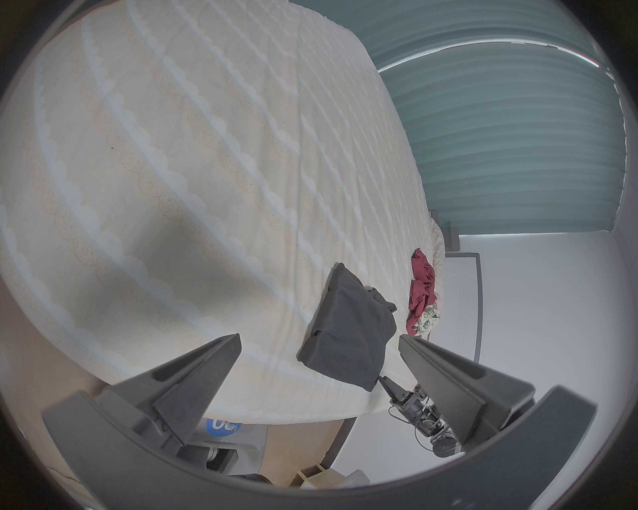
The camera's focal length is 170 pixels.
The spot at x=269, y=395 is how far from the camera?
7.2 in.
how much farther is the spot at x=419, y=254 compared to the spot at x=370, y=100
12.4 in.
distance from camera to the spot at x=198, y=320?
5.3 in.
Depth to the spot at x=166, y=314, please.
4.4 in.
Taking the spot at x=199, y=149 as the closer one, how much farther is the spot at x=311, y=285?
4.4 in.
